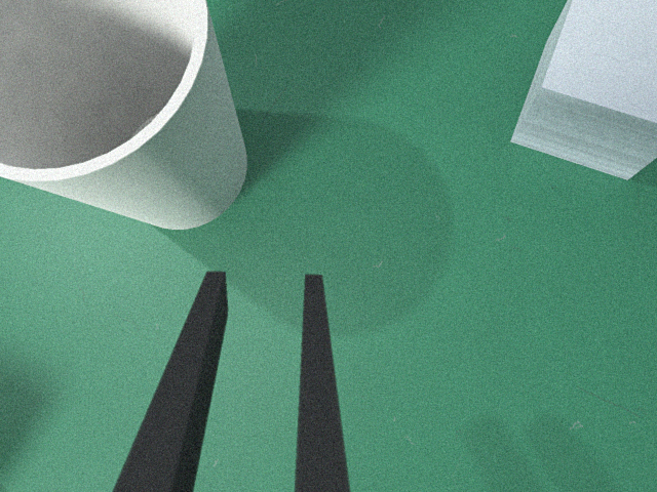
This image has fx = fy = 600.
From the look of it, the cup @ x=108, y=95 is 0.223 m from the camera.
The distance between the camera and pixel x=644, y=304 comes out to 0.219 m.
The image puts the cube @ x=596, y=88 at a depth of 0.189 m.
